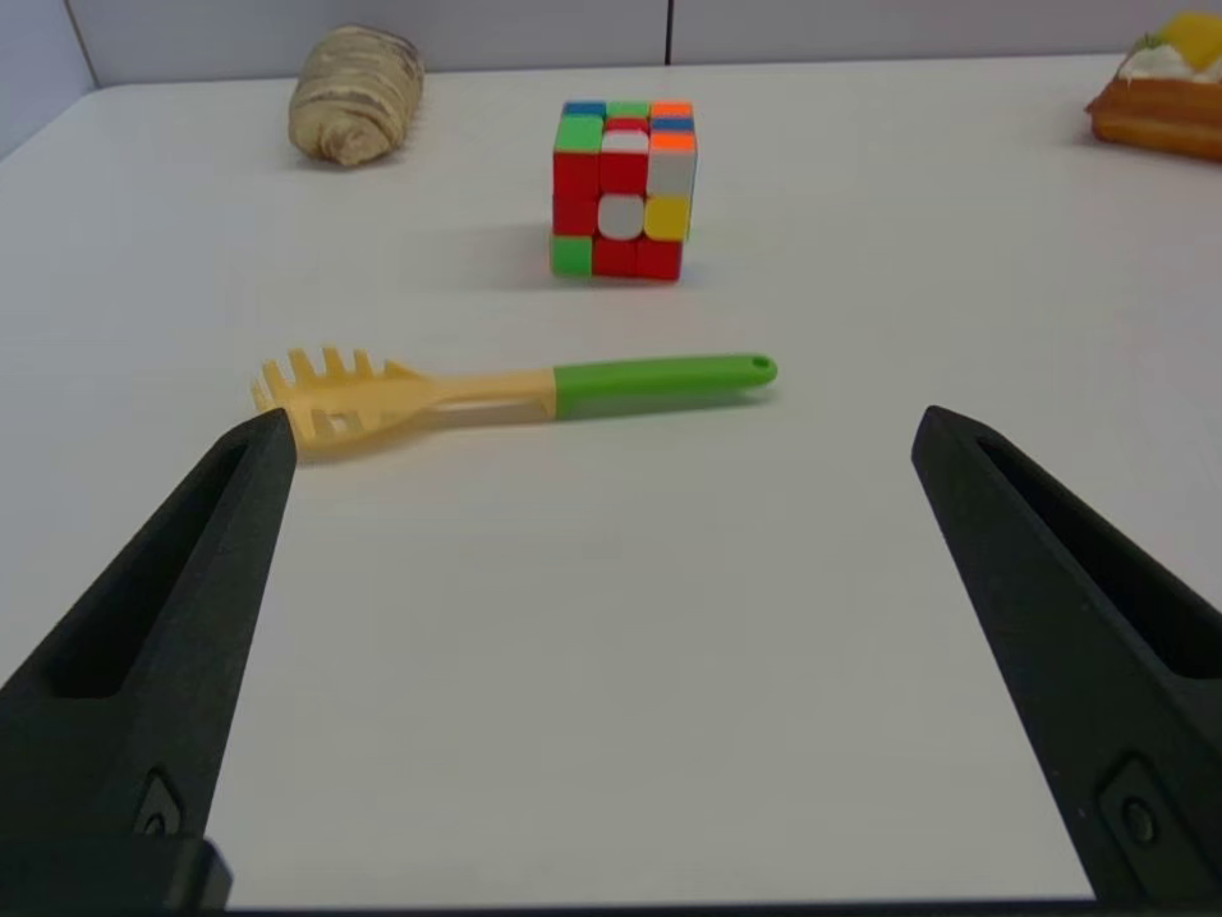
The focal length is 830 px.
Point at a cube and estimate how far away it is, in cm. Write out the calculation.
Position in the image: (623, 148)
Edges: (621, 276), (627, 100)
Size in the image = √((627 − 621)² + (276 − 100)²) = 176 px
True size ≈ 7.4 cm
Depth = focal length × true size / size in the image = 830 × 7.4 / 176 = 34.9 cm
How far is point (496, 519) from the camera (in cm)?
25.0
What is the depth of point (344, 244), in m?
0.39
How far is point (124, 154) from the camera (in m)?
0.49
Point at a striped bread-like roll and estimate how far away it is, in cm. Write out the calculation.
Position in the image: (355, 97)
Edges: (299, 78), (412, 116)
Size in the image = √((412 − 299)² + (116 − 78)²) = 119 px
True size ≈ 6.4 cm
Depth = focal length × true size / size in the image = 830 × 6.4 / 119 = 44.6 cm
